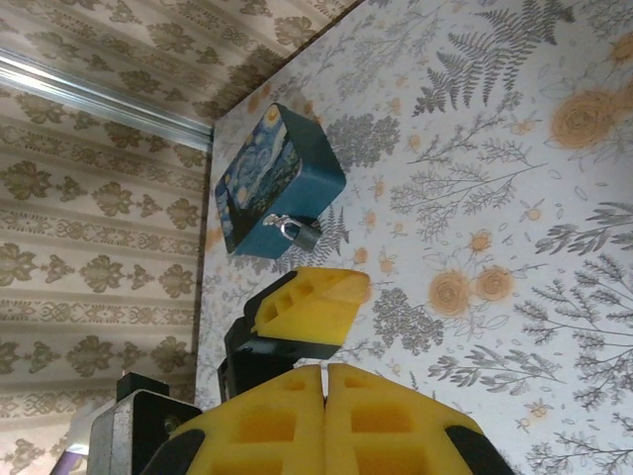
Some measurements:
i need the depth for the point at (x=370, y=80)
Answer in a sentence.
Measured from the camera, the point at (x=370, y=80) is 474 mm away.
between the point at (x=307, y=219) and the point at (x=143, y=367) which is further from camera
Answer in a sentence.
Comparing how far the point at (x=307, y=219) and the point at (x=143, y=367) are from the camera, the farther is the point at (x=143, y=367).
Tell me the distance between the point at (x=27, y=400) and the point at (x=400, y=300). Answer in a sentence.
As the crow flies, the point at (x=27, y=400) to the point at (x=400, y=300) is 597 mm.
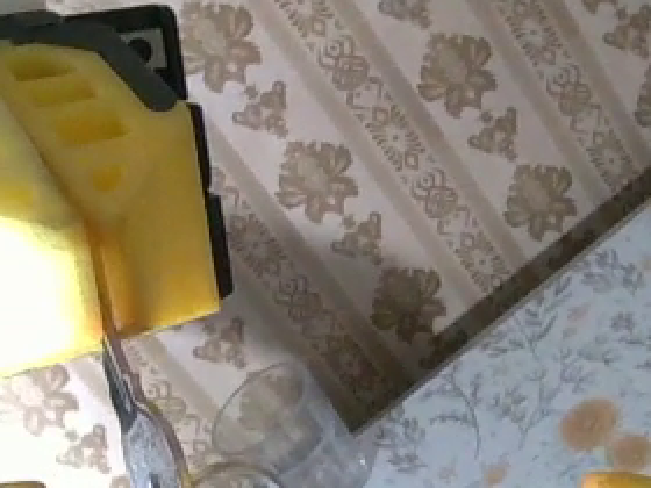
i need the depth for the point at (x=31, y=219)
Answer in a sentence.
Measured from the camera, the point at (x=31, y=219) is 107 mm away.
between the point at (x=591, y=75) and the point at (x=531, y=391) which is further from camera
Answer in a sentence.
Comparing how far the point at (x=591, y=75) and the point at (x=531, y=391) are from the camera, the farther is the point at (x=591, y=75).
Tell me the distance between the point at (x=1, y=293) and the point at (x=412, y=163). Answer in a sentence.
As the crow flies, the point at (x=1, y=293) to the point at (x=412, y=163) is 642 mm.
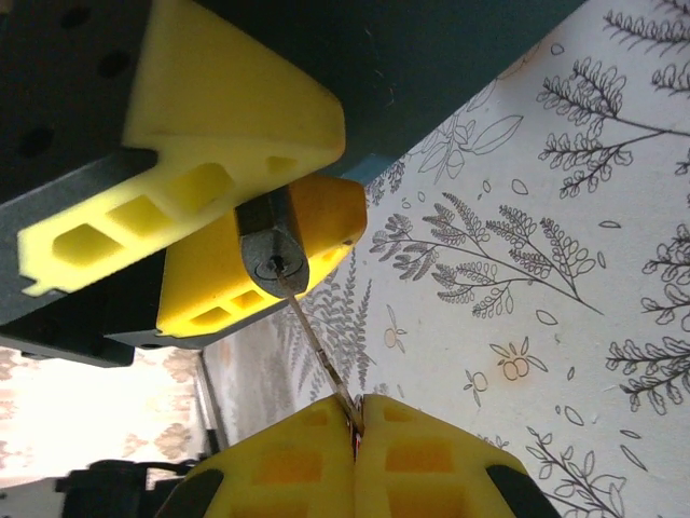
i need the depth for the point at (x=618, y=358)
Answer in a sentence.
Measured from the camera, the point at (x=618, y=358) is 90 mm away.
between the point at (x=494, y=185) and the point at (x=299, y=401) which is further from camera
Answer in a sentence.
Comparing how far the point at (x=494, y=185) and the point at (x=299, y=401) are from the camera, the farther is the point at (x=299, y=401).
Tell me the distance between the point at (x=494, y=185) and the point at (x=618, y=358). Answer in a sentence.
As the crow flies, the point at (x=494, y=185) to the point at (x=618, y=358) is 60 mm.
